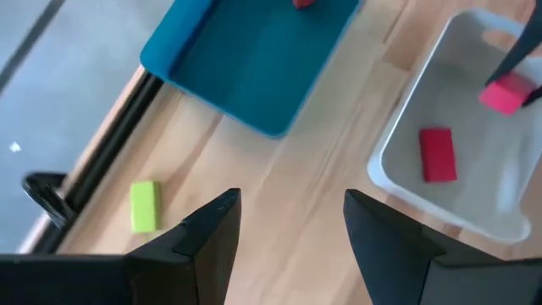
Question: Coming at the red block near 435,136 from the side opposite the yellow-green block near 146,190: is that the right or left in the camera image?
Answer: right

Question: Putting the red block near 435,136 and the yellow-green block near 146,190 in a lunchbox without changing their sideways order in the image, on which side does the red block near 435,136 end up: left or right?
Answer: right

